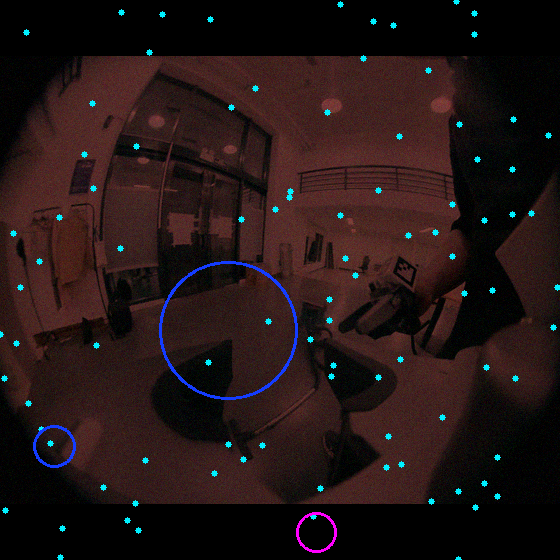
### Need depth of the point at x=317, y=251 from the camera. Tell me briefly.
22 ft, roughly.

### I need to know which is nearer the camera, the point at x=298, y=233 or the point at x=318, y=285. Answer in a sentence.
That's the point at x=318, y=285.

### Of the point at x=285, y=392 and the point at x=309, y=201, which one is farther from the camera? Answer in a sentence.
The point at x=309, y=201 is further away.

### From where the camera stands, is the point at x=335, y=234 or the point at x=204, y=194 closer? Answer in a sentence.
The closer one is the point at x=204, y=194.

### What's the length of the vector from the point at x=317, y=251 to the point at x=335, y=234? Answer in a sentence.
They're about 6 ft apart.

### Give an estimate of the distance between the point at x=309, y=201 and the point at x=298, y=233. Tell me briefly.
Somewhere around 4 ft.

